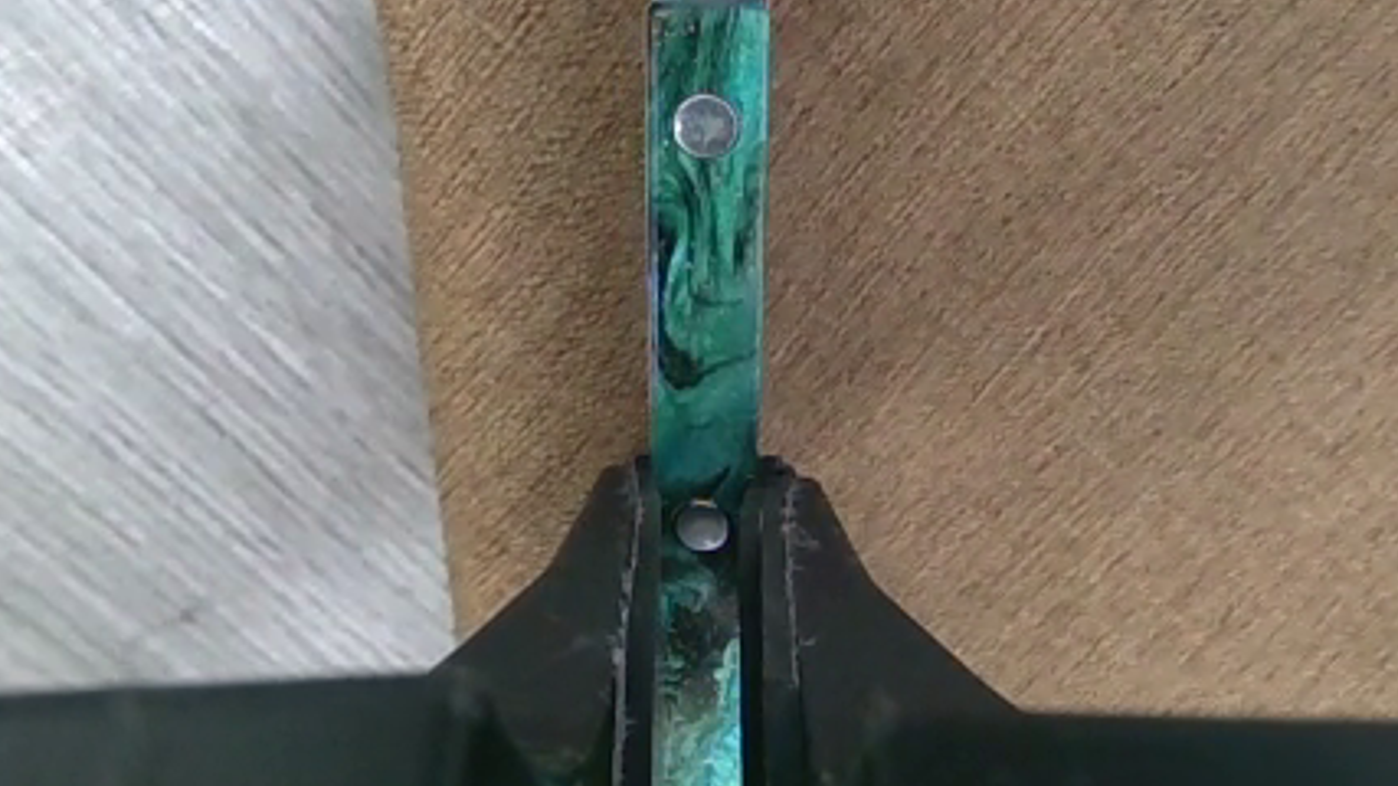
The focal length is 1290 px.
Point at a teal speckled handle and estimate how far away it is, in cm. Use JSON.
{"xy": [712, 54], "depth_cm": 12.2}
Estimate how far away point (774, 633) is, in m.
0.10
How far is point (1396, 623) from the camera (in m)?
0.21
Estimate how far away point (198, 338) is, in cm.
15.1
